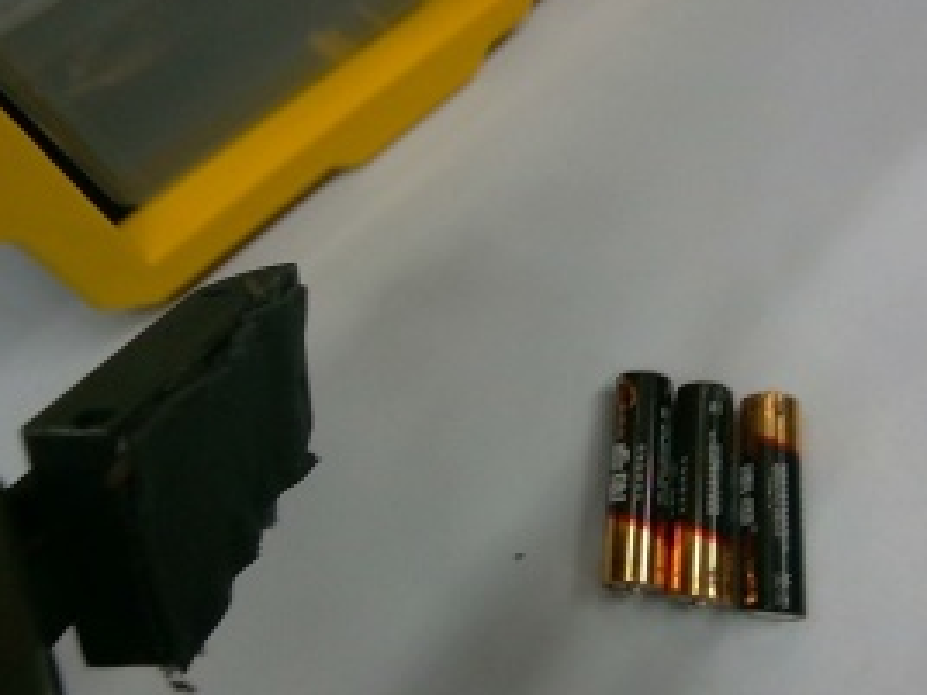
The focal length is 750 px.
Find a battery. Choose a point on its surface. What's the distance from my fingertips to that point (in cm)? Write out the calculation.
Where the fingertips would meet: pixel (617, 330), depth ~ 11.4 cm
Battery: pixel (769, 427), depth ~ 17.5 cm
Ahead = object depth - fingertip depth = 17.5 - 11.4 = 6.1 cm
Right of the fingertips ~ 4.1 cm
Down from the fingertips ~ 2.7 cm
Straight-line distance = sqrt(ahead**2 + right**2 + down**2) = sqrt(6.1**2 + 4.1**2 + 2.7**2) = 7.8 cm
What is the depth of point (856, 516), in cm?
17.8
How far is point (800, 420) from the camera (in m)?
0.181
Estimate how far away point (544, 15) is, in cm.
25.4
